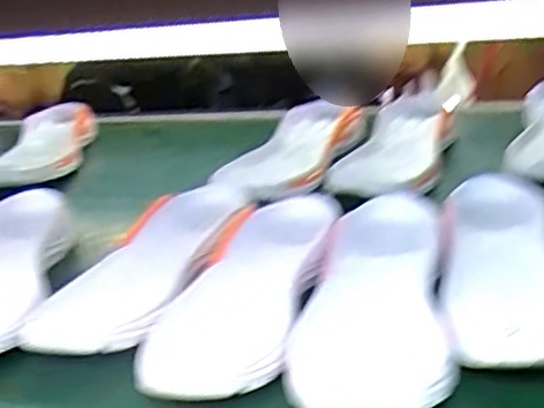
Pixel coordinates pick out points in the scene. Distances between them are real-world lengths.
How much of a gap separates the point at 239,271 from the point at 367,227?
10.5cm

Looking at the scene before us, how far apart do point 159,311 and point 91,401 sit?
80 mm

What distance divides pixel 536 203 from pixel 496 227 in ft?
0.145

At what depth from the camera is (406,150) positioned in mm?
799

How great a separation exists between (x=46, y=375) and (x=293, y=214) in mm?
231

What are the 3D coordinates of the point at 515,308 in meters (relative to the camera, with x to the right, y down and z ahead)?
(0.162, 0.069, 0.468)

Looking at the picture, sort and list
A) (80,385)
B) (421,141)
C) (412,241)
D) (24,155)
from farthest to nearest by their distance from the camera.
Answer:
(24,155) > (421,141) > (412,241) > (80,385)

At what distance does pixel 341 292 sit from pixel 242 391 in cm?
10.5

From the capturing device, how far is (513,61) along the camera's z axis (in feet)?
4.475

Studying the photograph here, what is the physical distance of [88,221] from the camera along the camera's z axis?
0.748m

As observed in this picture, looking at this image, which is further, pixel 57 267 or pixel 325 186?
pixel 325 186

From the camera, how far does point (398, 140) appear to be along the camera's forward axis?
820 millimetres

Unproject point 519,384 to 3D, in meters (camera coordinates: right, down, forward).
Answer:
(0.144, 0.105, 0.410)

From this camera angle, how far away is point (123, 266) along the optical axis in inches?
22.82

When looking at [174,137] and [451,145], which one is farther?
[174,137]

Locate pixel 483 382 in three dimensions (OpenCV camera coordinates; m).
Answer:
(0.124, 0.105, 0.415)

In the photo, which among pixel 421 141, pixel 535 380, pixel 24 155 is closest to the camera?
pixel 535 380

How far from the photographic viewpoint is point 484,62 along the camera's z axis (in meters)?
1.363

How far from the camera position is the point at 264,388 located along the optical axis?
43.8cm

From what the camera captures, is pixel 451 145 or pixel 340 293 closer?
pixel 340 293

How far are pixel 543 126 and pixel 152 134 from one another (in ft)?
1.710

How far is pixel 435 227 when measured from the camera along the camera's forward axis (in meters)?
0.566

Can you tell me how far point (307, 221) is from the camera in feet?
1.935
